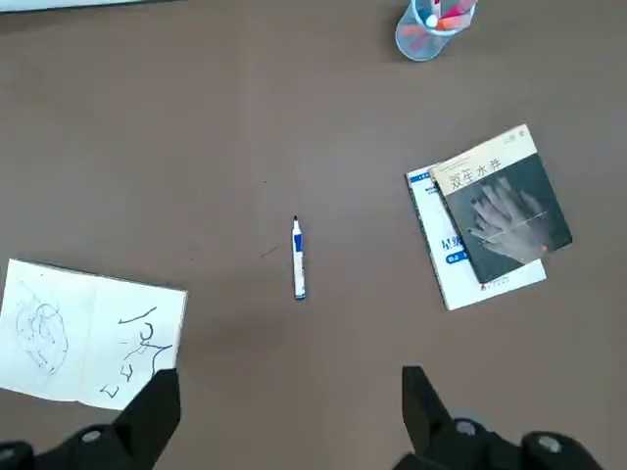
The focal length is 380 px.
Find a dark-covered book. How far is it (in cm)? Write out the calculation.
Position in the image: (495, 186)
Opposite edges: (477, 146), (529, 262)
Size in the image = √((529 − 477)² + (262 − 146)²) = 127 px
Physical size ≈ 20.6 cm
Distance = focal length × physical size ÷ size in the image = 380 × 20.6 ÷ 127 = 61.6 cm
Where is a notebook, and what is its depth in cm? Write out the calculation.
Position in the image: (85, 338)
Opposite edges: (76, 399), (98, 276)
Size in the image = √((98 − 76)² + (399 − 276)²) = 125 px
Physical size ≈ 20.8 cm
Distance = focal length × physical size ÷ size in the image = 380 × 20.8 ÷ 125 = 63.2 cm
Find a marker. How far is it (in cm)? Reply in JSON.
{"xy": [297, 235], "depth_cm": 61.6}
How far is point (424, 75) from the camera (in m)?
0.620
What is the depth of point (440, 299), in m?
0.637
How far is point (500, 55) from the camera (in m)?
0.622
